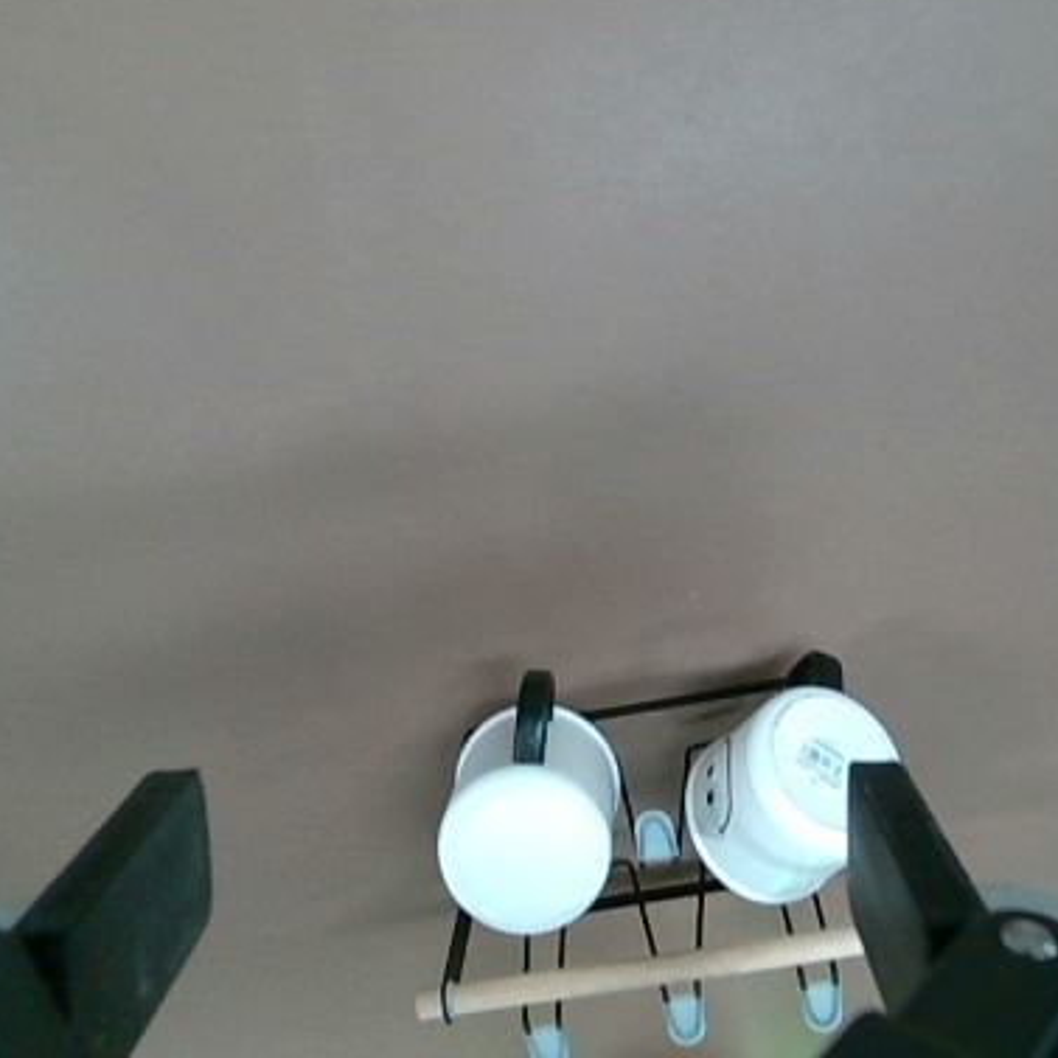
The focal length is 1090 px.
Tell me if the cup at column 534, row 792 would slide into a 0.2 m opening without touching the sides. Reply YES or NO. YES
Work out how far the cup at column 534, row 792 is from the camera's viewpoint. Report lengths in meters. Just the number. 0.544
How long would the cup at column 534, row 792 be if I held it up to a ruler in meters? Just the number. 0.122
